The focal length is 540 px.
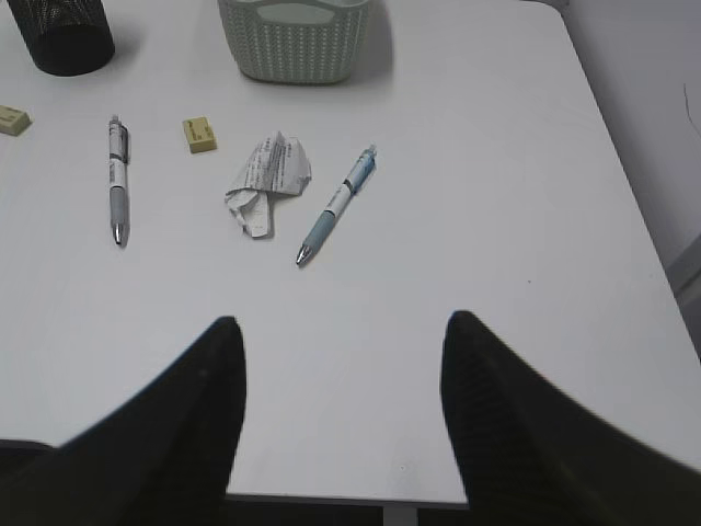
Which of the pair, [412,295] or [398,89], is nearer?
[412,295]

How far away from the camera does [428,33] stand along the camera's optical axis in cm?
60.8

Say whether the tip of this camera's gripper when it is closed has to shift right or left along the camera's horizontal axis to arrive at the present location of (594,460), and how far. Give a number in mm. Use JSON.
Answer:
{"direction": "right", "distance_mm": 31}

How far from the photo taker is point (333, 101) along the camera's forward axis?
1.728 ft

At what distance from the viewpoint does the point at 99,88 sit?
0.51 m

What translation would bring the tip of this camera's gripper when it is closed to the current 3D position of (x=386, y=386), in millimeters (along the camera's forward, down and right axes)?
(232, 69, 23)

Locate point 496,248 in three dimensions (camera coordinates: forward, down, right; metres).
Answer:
(0.431, 0.004, 0.116)

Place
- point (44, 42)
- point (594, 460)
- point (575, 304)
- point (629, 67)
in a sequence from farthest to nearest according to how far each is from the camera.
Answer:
1. point (629, 67)
2. point (44, 42)
3. point (575, 304)
4. point (594, 460)

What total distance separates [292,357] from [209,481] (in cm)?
27.0

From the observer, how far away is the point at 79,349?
353 millimetres

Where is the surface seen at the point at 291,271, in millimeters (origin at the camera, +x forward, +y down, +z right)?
(402, 21, -45)

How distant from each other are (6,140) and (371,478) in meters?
0.41

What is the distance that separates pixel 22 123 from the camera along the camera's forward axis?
18.35 inches

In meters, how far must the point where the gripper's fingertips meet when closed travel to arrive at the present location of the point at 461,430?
0.03

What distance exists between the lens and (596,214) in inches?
18.20

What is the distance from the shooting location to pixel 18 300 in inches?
14.57

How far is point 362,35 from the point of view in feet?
1.64

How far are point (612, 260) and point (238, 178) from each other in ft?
1.00

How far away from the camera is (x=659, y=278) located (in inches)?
16.79

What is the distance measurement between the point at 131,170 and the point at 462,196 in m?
0.28

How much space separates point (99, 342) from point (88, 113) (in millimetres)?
236

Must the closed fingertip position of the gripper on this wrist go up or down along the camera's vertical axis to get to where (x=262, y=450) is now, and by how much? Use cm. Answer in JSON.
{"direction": "down", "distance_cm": 9.9}

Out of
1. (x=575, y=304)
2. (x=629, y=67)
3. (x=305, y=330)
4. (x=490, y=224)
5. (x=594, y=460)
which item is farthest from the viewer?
(x=629, y=67)

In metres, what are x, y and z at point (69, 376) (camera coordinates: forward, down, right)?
(0.341, 0.084, -0.178)

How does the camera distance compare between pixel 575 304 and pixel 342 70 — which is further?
pixel 342 70

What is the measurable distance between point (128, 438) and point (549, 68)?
60.6cm

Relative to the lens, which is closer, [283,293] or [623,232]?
[283,293]
